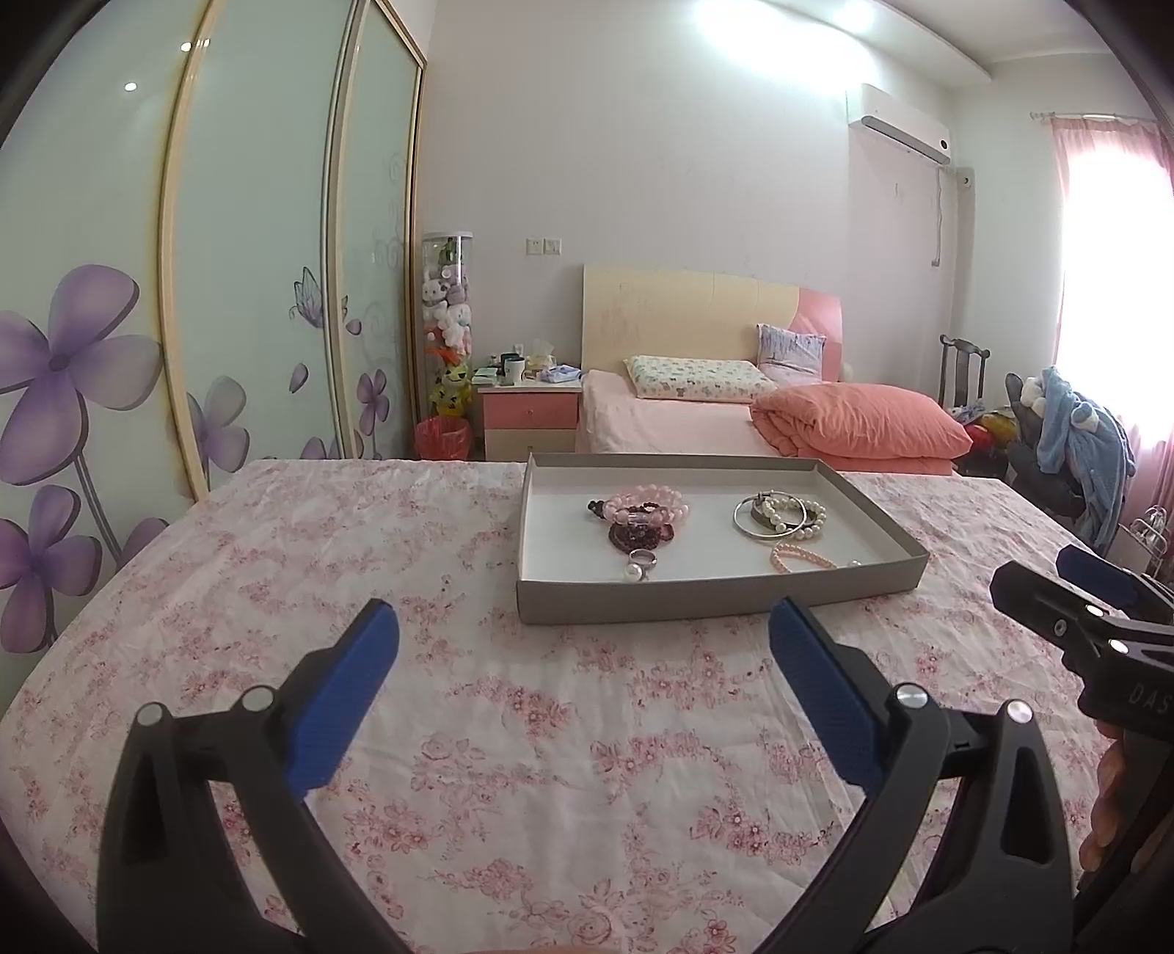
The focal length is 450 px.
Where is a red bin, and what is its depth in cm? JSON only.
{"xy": [442, 438], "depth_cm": 189.1}
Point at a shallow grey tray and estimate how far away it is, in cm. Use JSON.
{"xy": [704, 596], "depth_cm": 26.8}
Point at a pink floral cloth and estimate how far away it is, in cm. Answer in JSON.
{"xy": [513, 734], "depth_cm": 19.6}
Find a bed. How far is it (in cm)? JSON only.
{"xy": [734, 418], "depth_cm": 167.6}
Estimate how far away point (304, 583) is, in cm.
28.4
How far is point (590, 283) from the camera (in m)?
2.05
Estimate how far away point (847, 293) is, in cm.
216.1
